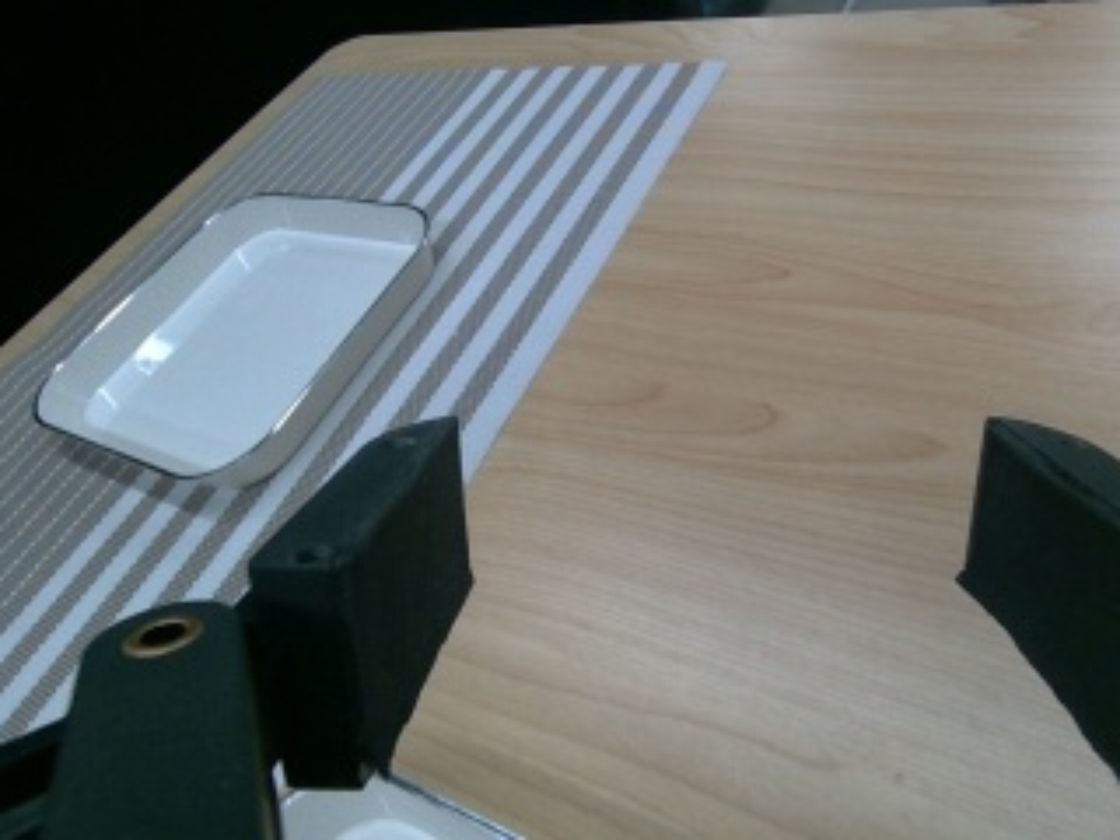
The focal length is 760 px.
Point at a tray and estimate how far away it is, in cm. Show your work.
Position in the image: (197, 386)
Edges: (126, 458), (381, 203)
Apparent size = √((381 − 126)² + (458 − 203)²) = 361 px
Real size ≈ 15.5 cm
Distance = focal length × real size / apparent size = 760 × 15.5 / 361 = 32.6 cm
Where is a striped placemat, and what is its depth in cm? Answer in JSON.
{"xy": [68, 540], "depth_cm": 29.4}
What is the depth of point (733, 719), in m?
0.19
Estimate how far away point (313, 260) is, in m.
0.37
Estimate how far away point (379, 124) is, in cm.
44.2
